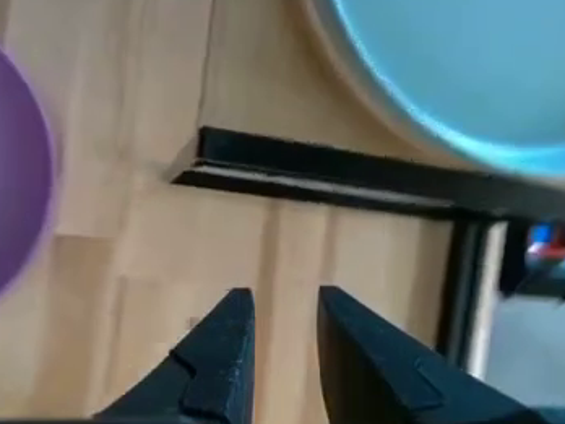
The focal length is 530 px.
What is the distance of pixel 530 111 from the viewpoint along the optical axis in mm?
213

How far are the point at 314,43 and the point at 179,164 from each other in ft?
0.54

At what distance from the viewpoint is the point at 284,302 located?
0.37 metres

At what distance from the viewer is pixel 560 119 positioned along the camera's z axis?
0.22 meters

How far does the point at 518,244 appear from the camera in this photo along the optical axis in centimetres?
100.4

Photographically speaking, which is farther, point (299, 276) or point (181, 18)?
point (299, 276)

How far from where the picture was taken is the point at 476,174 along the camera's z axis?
0.20 meters

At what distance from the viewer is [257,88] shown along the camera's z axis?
0.20 meters

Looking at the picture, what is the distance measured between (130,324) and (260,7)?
8.72 inches

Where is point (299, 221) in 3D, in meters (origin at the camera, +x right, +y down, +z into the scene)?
(0.011, 0.007, 0.367)

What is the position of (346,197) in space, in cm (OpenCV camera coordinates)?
(4.3, -1.0, 36.4)

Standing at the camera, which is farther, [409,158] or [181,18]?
[181,18]

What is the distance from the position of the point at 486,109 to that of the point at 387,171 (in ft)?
0.17

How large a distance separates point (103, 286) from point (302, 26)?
212mm

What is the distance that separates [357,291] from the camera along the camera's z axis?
0.38m

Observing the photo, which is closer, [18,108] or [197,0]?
[18,108]

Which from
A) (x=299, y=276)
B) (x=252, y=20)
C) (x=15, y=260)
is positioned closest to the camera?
(x=252, y=20)

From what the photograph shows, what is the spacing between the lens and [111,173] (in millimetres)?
330

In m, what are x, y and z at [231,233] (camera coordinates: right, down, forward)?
(-0.035, 0.014, 0.354)

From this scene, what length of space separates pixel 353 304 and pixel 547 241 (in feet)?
3.33

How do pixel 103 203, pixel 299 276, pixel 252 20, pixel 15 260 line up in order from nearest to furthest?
pixel 252 20 < pixel 15 260 < pixel 103 203 < pixel 299 276

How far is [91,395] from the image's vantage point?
13.03 inches

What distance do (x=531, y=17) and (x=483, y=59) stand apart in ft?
0.09
